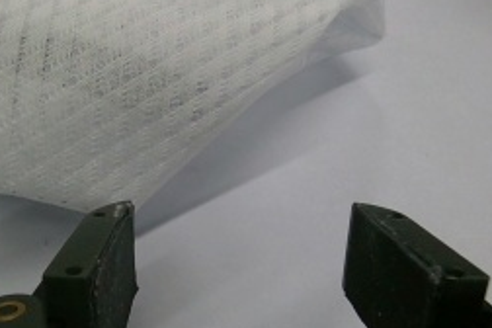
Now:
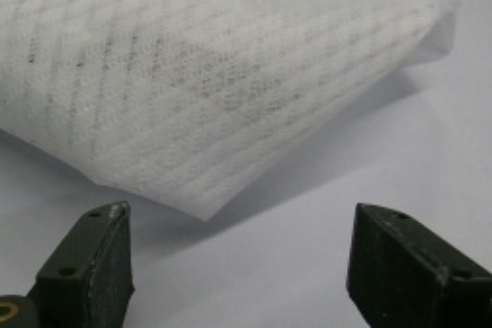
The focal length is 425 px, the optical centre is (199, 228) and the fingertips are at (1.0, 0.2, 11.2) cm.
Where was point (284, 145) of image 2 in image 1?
[193, 141]
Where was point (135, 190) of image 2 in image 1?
[35, 196]
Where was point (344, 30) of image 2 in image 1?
[245, 19]
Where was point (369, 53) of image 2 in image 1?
[274, 41]
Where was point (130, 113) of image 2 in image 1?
[21, 116]
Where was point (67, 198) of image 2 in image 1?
out of view
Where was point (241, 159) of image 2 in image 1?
[148, 158]
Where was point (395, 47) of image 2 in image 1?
[300, 34]
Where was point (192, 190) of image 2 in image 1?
[98, 193]
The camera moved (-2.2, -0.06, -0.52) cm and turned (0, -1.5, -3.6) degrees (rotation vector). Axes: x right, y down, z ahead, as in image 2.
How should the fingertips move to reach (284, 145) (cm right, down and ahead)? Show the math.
Same point in image 1: (193, 141)
Lens distortion: small
Without the rotation = (193, 141) rotated by (0, 1.5, 3.6) degrees = (210, 141)
Disparity in x = 210 − 284 = -74 px
Pixels from centre = 210 − 199 = 11 px
Depth = (focal length × move right − pixels from centre × move ahead) ÷ disparity = (425 × (-2.2) − 11 × (-0.52)) ÷ (-74) = (-935 − (-5.72)) ÷ (-74) = -929.28 ÷ (-74) = 12.6 cm
Right of the camera = (x − centre x) × depth ÷ focal length = (284 − 199) × 12.6 ÷ 425 = 2.5 cm
Down from the camera = (y − centre y) × depth ÷ focal length = (145 − 228) × 12.6 ÷ 425 = -2.5 cm
From the fingertips = (right, down, depth) − fingertips = (2.5, -2.5, 12.6) − (1.0, 0.2, 11.2) = (1.5, -2.7, 1.4) cm
Between the fingers? no
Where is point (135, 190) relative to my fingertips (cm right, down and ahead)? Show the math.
Same point in image 1: (35, 196)
Lens distortion: small
Without the rotation = (35, 196) rotated by (0, 1.5, 3.6) degrees = (50, 187)
Disparity in x = 50 − 135 = -85 px
Pixels from centre = 50 − 199 = -149 px
Depth = (focal length × move right − pixels from centre × move ahead) ÷ disparity = (425 × (-2.2) − (-149) × (-0.52)) ÷ (-85) = (-935 − 77.48) ÷ (-85) = -1012.48 ÷ (-85) = 11.9 cm
Right of the camera = (x − centre x) × depth ÷ focal length = (135 − 199) × 11.9 ÷ 425 = -1.8 cm
Down from the camera = (y − centre y) × depth ÷ focal length = (190 − 228) × 11.9 ÷ 425 = -1.1 cm
From the fingertips = (right, down, depth) − fingertips = (-1.8, -1.1, 11.9) − (1.0, 0.2, 11.2) = (-2.8, -1.3, 0.7) cm
Between the fingers? maybe
